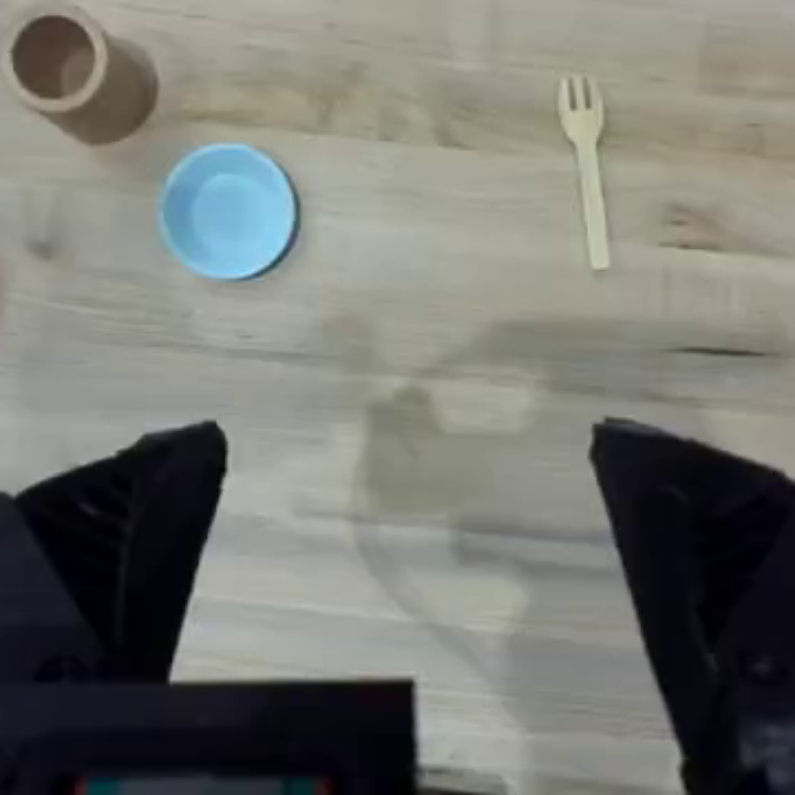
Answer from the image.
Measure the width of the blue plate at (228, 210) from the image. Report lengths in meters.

Around 0.080m, I'd say.

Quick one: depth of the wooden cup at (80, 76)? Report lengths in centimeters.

Maybe 46.3cm.

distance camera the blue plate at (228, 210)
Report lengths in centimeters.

That's 47.7cm.

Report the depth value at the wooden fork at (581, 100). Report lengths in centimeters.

47.6cm, roughly.

